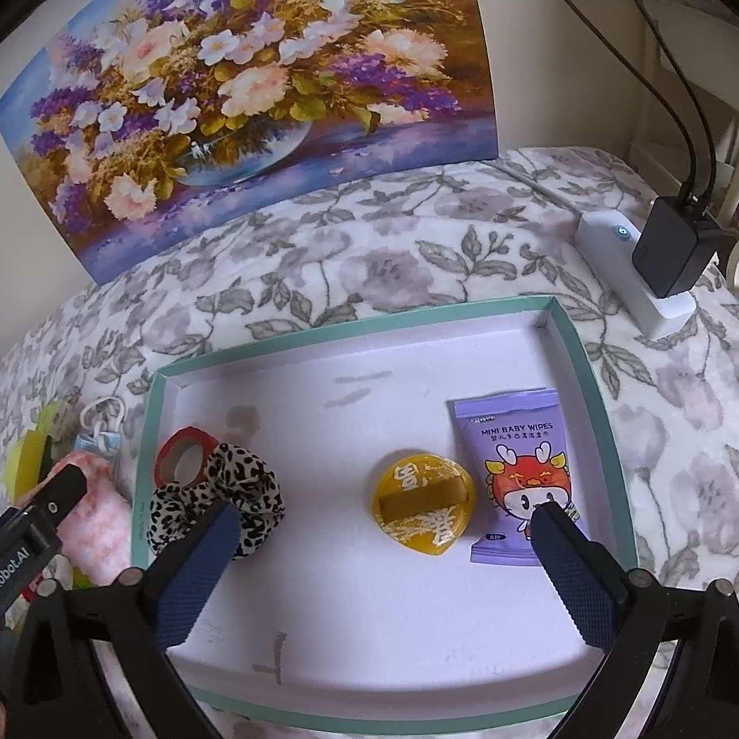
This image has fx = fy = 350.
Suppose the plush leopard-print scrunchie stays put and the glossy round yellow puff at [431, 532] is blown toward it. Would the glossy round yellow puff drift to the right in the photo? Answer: No
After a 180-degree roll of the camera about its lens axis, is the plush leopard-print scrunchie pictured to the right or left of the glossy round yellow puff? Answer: Right
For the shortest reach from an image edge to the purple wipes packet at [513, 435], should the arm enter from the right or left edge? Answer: Right
